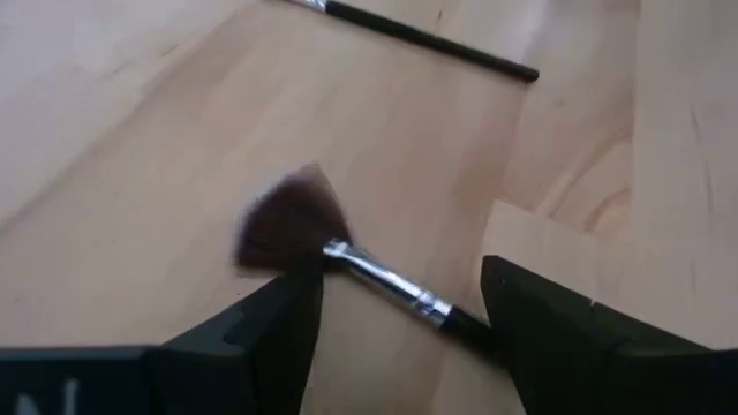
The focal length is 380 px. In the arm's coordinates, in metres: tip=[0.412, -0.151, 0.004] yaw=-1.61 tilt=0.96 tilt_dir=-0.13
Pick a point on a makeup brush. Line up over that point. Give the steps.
Makeup brush: pixel (295, 228)
Spot straight below the gripper: (403, 281)
Gap right in the picture ~ -0.035 m
Gap up in the picture ~ 0.019 m
Picture right, in the arm's axes = (cos(yaw), sin(yaw)) = (cos(-1.61), sin(-1.61)) = (-0.039, -0.999)
Picture up, in the arm's axes = (-sin(yaw), cos(yaw)) = (0.999, -0.039)
Move = gap right * picture right + gap up * picture up = -0.035 * (-0.039, -0.999) + 0.019 * (0.999, -0.039) = (0.020, 0.034) m
New position = tip + move = (0.412, -0.151) + (0.020, 0.034) = (0.432, -0.117) m
Length of the move = sqrt(0.020**2 + 0.034**2) = 0.039 m
Already lined up (within 0.02 m)? 0.039 >= 0.02, so no
